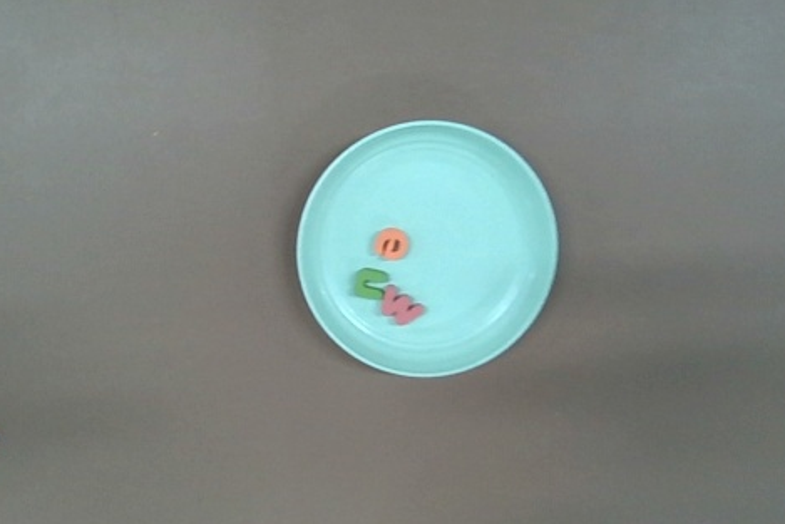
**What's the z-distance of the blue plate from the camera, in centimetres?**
50.2 centimetres

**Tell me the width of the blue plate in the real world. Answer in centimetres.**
19.8 centimetres

